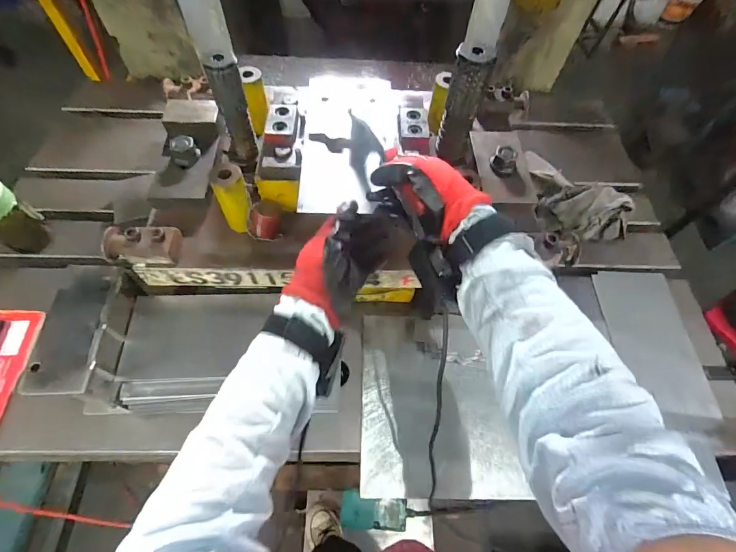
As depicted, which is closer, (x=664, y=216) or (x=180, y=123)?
(x=180, y=123)

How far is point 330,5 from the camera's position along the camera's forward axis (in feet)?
6.570

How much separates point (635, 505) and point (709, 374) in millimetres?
596

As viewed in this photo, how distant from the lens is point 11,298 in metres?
0.666

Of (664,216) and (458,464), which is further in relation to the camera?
(664,216)

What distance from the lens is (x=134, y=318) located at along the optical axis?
526 mm

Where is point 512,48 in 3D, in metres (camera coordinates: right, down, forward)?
(0.327, -0.515, 0.863)

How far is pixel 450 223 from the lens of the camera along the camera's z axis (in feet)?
1.185

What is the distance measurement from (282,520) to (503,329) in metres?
1.144

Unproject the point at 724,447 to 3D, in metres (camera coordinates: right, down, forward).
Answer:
(0.519, 0.249, 0.555)

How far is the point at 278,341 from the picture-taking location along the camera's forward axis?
34.2cm

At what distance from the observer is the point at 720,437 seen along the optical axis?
0.566m

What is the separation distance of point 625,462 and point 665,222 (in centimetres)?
258.7

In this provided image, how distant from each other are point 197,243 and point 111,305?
0.130 m

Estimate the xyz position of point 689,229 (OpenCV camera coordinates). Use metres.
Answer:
(1.749, -0.251, 2.079)

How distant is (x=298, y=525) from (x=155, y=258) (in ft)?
3.363

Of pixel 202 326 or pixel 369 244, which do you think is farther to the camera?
pixel 202 326

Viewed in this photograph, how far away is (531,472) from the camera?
0.278 meters

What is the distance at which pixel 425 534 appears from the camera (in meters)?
1.177

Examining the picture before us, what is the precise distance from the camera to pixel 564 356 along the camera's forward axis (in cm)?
28.4

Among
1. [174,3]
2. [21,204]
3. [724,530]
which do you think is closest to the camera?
[724,530]

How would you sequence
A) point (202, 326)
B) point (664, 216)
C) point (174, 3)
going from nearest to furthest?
point (202, 326)
point (174, 3)
point (664, 216)

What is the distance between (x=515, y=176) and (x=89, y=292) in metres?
0.613
